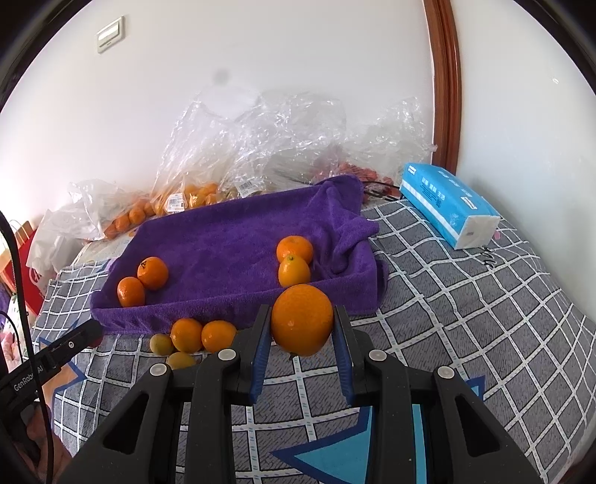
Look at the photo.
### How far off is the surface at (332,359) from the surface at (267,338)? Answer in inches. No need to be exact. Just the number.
4

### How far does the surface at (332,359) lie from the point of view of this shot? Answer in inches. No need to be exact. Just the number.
7

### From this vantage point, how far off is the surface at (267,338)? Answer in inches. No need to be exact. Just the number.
4

